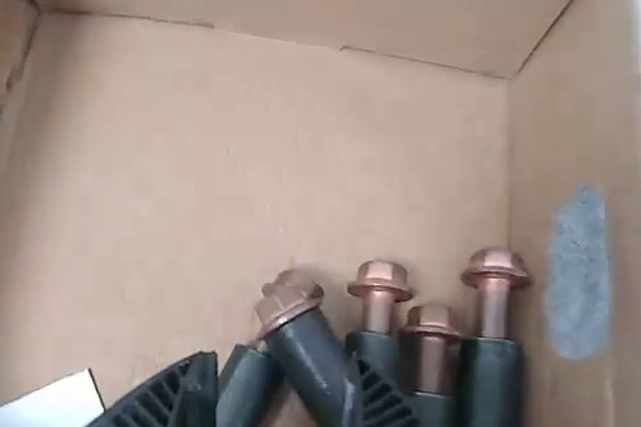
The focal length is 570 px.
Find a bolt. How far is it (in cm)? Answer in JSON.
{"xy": [379, 283], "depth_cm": 17.8}
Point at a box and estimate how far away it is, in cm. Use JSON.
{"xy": [93, 155], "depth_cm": 19.9}
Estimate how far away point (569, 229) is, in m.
0.170
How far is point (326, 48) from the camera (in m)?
0.218
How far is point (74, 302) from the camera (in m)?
0.184
